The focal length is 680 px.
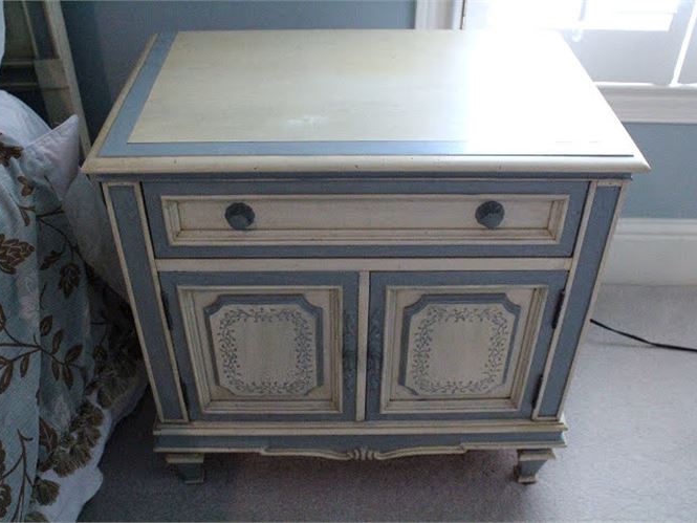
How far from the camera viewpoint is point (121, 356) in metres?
1.29

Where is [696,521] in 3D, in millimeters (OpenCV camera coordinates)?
(596, 446, 1169)

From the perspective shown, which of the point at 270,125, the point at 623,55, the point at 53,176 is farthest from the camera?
the point at 623,55

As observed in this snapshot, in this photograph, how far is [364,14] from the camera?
50.0 inches

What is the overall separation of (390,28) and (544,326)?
645 mm

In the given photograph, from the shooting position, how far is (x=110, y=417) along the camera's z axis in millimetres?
1225

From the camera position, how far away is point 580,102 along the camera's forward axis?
0.94 meters

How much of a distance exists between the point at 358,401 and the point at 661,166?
90cm

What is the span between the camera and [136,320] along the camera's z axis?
977 millimetres

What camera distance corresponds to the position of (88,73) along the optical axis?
1.31m

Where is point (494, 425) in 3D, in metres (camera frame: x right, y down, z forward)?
(0.24, 0.27, 1.12)

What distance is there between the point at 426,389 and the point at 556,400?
0.21 m

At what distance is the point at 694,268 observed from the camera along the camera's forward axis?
64.2 inches

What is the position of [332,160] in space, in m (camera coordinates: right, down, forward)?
(-0.02, -0.12, 0.81)

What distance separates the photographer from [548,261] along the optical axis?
922 millimetres

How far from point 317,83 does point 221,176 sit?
0.25m

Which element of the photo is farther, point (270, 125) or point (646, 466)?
point (646, 466)

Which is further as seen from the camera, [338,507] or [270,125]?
[338,507]

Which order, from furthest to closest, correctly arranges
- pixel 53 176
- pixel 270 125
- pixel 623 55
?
pixel 623 55
pixel 53 176
pixel 270 125

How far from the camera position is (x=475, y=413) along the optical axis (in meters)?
1.11

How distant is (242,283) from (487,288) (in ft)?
1.13

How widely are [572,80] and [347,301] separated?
468 millimetres

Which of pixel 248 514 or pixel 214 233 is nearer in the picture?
pixel 214 233
